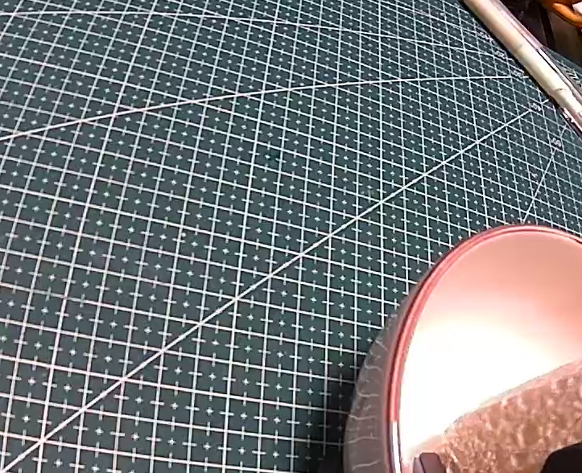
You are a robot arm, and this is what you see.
Measured from the camera, the point at (555, 68) is thirty-one centimetres away.
For the point at (315, 419) versus the point at (21, 4), the deeper object is the point at (21, 4).
The point at (342, 175) is at a depth of twenty-two centimetres.
In this image, the point at (413, 47) is behind the point at (92, 26) by roughly seven centimetres.
Measured point to point, the point at (413, 47) and the point at (342, 175) are ten centimetres apart.
The depth of the point at (114, 338) is sixteen centimetres.
